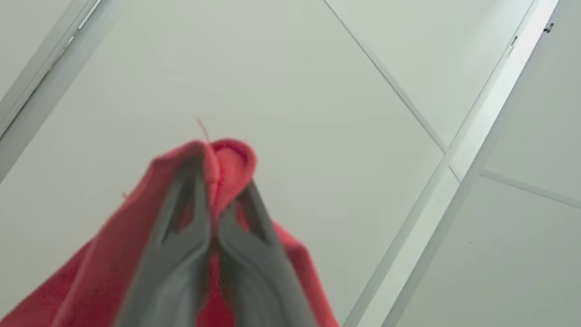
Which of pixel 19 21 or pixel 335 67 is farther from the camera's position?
pixel 335 67

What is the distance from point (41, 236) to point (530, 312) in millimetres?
1106

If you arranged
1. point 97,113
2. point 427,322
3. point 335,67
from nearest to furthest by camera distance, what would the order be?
point 97,113 < point 335,67 < point 427,322

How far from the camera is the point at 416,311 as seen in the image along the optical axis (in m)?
1.328

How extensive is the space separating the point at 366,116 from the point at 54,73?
2.406ft

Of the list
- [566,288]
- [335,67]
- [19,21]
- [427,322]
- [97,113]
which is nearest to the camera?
[19,21]

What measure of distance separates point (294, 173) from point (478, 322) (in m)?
0.611

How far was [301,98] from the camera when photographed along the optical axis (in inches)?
39.75

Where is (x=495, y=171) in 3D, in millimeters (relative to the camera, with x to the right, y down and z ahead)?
(557, 19, 1382)

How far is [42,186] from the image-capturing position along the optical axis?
701 mm

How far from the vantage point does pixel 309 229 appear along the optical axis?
114.6 cm

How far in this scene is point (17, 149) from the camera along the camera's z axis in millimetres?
665

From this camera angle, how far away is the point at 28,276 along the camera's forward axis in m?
0.728

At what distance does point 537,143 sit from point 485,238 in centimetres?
29.5

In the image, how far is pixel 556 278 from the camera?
1.219m

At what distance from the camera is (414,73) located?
4.031 feet

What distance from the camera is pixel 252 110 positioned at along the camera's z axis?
0.934 metres

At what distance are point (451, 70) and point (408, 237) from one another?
1.561 feet

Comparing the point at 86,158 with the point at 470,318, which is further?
the point at 470,318

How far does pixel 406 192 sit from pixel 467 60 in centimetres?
40.7

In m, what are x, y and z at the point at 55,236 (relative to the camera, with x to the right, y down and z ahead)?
(-0.387, 0.121, 0.740)

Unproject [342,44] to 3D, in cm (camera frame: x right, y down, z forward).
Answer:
(11.2, -26.1, 104.2)

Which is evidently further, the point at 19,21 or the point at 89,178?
the point at 89,178
